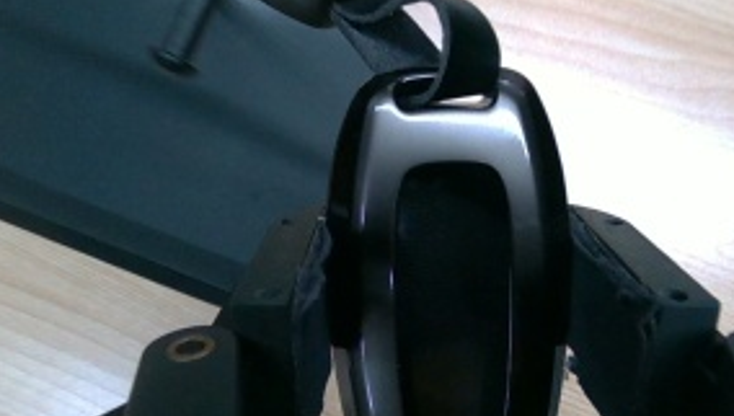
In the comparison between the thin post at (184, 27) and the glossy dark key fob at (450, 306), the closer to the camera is the glossy dark key fob.
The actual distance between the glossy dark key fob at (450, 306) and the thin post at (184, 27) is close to 25.3 cm.
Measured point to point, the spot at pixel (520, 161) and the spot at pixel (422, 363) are 3.7 cm apart.
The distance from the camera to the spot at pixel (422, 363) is 9.4 cm.
